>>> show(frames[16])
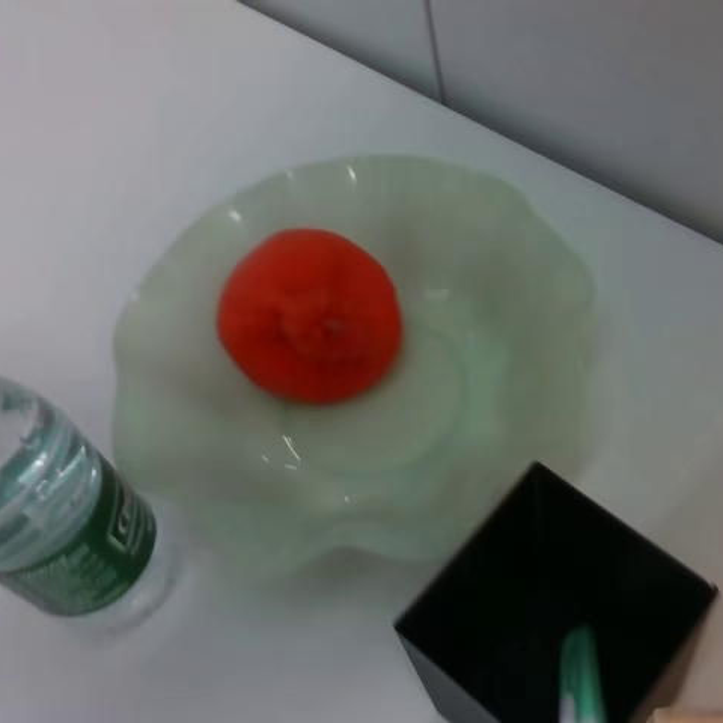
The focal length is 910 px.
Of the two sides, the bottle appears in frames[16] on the left.
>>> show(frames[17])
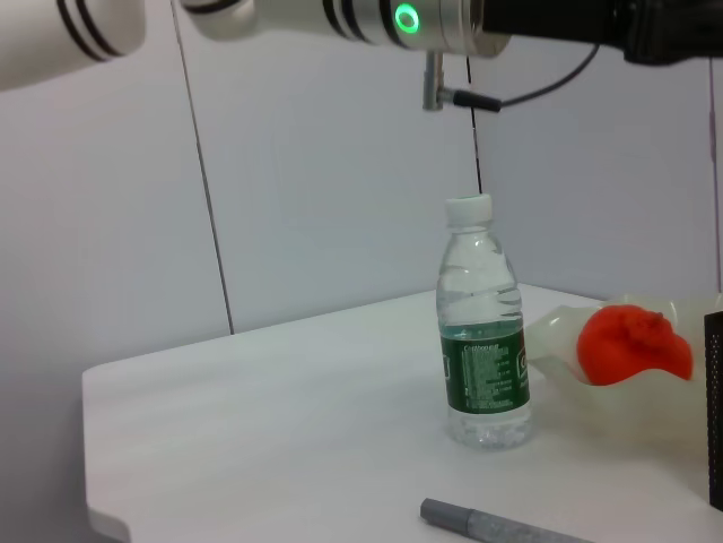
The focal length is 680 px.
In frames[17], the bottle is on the right.
